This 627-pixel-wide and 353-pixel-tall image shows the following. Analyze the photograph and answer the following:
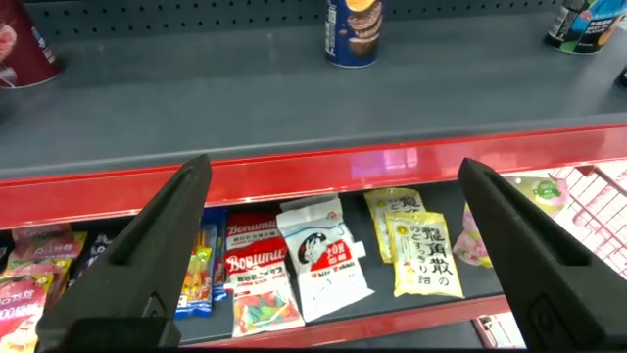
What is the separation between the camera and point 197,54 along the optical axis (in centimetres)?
42.9

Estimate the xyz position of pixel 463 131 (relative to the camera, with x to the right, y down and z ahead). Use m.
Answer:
(0.141, -0.046, 0.295)

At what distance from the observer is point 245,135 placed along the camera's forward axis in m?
0.295

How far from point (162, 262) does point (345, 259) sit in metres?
0.569

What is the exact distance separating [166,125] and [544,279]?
317 mm

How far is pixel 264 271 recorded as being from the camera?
609mm

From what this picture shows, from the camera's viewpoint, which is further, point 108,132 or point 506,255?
point 108,132

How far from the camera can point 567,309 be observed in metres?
0.072

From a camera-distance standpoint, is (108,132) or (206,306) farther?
(206,306)

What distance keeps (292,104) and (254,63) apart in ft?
0.372

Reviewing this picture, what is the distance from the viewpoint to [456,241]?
691mm

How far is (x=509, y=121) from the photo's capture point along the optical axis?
0.303m

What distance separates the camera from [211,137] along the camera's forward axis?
29.4 centimetres

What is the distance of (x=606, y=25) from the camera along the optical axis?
1.268 ft

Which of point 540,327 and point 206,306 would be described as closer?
point 540,327

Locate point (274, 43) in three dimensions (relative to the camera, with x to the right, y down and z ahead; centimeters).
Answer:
(-5.1, -19.4, 45.0)

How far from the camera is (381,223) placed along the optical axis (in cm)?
71.2

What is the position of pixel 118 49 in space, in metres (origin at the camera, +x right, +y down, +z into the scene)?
(-0.271, -0.186, 0.449)

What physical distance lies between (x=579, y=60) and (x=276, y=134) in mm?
399

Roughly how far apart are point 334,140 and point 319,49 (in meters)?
0.206

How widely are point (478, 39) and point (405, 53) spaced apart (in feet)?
0.405

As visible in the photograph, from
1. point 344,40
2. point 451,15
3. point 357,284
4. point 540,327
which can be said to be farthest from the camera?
point 357,284

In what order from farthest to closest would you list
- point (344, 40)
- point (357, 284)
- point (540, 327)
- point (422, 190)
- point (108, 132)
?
point (422, 190) > point (357, 284) > point (344, 40) > point (108, 132) > point (540, 327)
